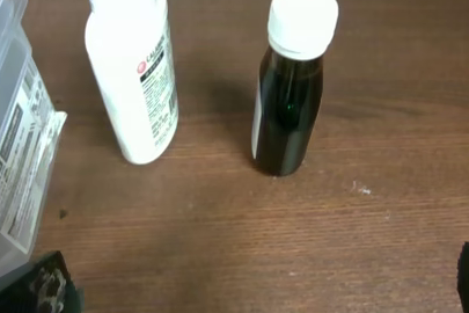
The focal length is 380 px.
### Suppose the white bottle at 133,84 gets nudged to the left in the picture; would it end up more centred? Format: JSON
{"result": "no"}

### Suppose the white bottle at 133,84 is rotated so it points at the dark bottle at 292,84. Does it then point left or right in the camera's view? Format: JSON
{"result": "right"}

